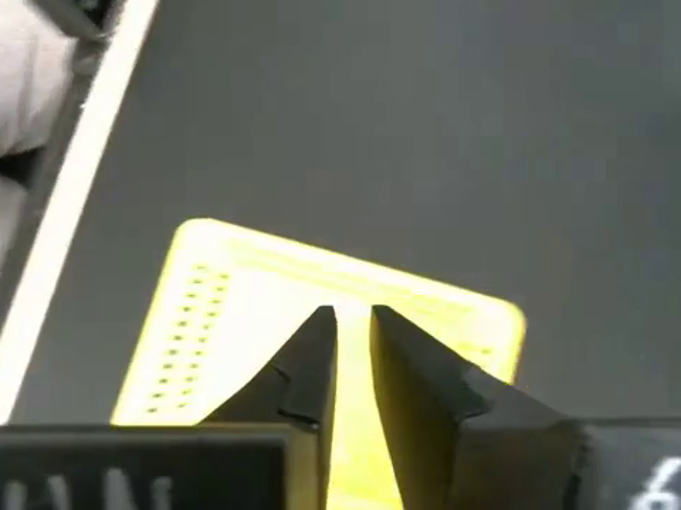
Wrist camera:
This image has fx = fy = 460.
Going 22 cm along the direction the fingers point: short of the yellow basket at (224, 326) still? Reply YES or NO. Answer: NO
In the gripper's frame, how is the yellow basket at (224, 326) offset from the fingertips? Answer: 6.3 cm left; 7.1 cm down; 12.9 cm forward.
